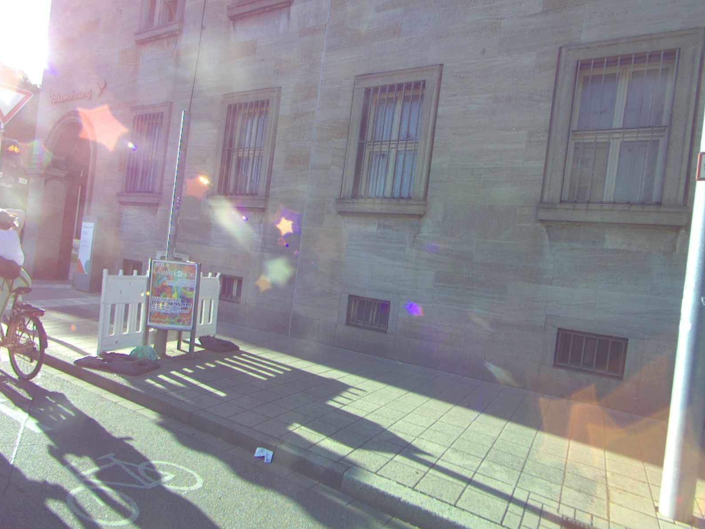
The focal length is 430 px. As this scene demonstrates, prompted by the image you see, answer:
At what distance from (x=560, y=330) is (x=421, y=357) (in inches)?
80.1

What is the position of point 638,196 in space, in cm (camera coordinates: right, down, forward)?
(388, -88, 617)

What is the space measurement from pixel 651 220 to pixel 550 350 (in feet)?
6.63

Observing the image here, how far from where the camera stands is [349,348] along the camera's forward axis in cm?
766

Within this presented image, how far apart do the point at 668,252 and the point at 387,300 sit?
12.6 feet

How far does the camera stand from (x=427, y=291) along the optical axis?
7100mm

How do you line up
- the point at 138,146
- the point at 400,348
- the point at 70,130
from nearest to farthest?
the point at 400,348
the point at 138,146
the point at 70,130

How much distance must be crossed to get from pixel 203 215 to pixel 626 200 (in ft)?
26.0

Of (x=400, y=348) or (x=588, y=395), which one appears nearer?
(x=588, y=395)

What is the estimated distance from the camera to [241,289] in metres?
9.15

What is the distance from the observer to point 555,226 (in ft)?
20.8

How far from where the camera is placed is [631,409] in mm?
5695

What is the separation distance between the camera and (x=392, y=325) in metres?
7.32

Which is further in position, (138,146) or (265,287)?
(138,146)

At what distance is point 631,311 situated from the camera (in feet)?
19.1

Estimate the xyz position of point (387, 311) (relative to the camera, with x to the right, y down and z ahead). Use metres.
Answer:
(0.59, 0.79, 7.68)

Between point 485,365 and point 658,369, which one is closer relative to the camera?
point 658,369

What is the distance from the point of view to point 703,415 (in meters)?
3.12

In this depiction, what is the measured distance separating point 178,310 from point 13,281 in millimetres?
1821

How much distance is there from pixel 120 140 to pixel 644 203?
11.7 meters

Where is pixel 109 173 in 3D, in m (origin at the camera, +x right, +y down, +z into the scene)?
(-6.58, -2.38, 11.48)

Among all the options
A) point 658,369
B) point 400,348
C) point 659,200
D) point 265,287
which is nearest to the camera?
point 658,369

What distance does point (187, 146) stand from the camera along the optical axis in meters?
5.84
